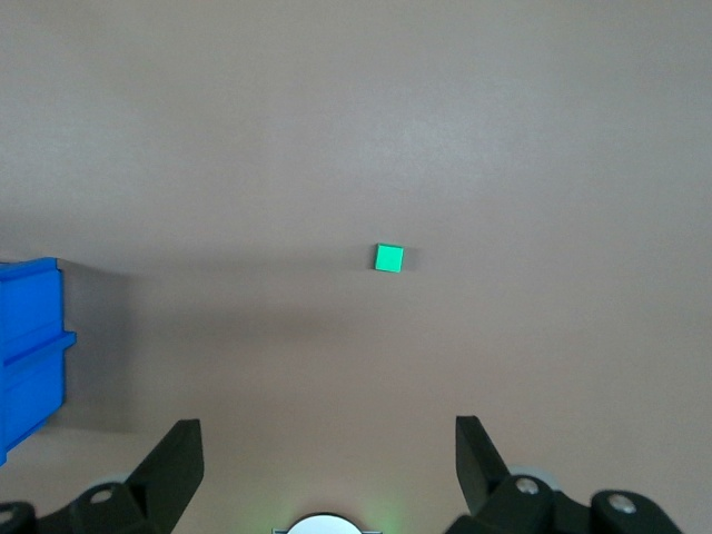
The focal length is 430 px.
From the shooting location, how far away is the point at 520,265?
25.29 inches

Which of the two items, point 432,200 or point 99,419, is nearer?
point 432,200

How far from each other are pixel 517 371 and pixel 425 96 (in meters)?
0.437

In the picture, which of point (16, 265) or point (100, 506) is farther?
point (16, 265)

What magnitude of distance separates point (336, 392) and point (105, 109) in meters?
0.540

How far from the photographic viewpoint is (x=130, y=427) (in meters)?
0.700

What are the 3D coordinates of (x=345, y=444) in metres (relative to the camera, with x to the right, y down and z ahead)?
(-0.022, 0.286, 0.699)

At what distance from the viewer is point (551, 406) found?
2.240 ft

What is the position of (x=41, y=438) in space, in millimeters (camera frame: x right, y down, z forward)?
(-525, 282, 706)

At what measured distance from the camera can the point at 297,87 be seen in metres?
0.601

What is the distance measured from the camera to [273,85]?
0.601 meters

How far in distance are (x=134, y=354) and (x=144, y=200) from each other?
243 millimetres

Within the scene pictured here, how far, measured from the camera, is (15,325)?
563 mm

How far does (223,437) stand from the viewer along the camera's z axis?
0.700m

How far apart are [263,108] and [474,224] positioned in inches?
13.62

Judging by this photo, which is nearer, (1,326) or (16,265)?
(1,326)

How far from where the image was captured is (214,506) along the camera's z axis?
72.3 cm

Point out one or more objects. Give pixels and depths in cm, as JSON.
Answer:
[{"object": "open-topped blue bin", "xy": [29, 334], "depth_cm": 59.2}, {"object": "green cube", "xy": [388, 259], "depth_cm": 61.0}]
